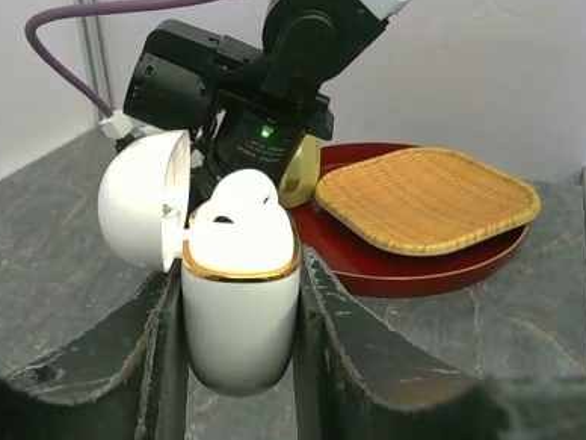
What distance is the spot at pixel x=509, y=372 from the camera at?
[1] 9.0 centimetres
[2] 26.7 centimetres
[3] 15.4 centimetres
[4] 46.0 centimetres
4
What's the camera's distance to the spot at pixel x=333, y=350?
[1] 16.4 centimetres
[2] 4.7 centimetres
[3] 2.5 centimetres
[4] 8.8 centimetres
4
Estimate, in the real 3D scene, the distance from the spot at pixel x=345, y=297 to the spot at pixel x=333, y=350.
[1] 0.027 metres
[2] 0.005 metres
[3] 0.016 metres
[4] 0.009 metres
1
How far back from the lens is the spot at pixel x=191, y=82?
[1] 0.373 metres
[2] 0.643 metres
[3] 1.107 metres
1
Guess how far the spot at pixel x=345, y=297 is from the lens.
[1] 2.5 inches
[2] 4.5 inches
2
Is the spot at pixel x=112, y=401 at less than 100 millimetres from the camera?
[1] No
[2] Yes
2
